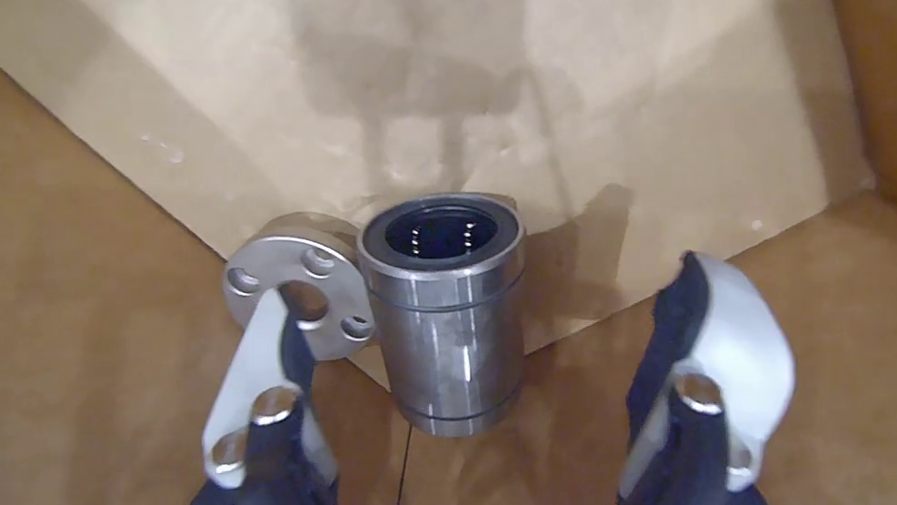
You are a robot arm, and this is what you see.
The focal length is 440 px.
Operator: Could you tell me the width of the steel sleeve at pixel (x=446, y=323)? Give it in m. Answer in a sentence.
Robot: The width across the steel sleeve at pixel (x=446, y=323) works out to 0.043 metres.
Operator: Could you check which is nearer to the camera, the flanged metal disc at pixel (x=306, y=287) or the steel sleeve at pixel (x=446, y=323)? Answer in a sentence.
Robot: Comparing the flanged metal disc at pixel (x=306, y=287) and the steel sleeve at pixel (x=446, y=323), the smaller distance from the camera belongs to the steel sleeve.
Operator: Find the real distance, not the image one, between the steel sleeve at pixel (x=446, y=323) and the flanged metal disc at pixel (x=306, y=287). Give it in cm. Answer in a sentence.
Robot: The segment joining the steel sleeve at pixel (x=446, y=323) and the flanged metal disc at pixel (x=306, y=287) has a length of 6.4 centimetres.
